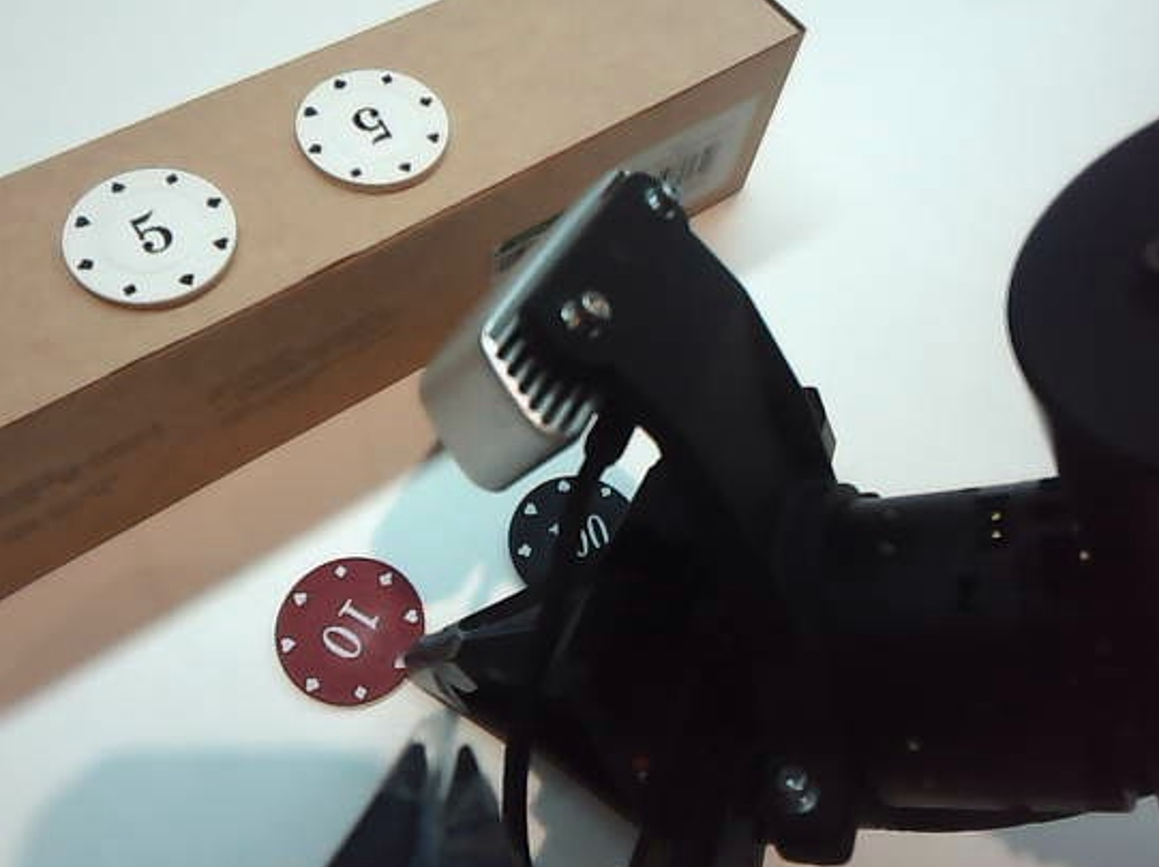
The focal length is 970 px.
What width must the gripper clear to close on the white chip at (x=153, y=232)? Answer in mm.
38

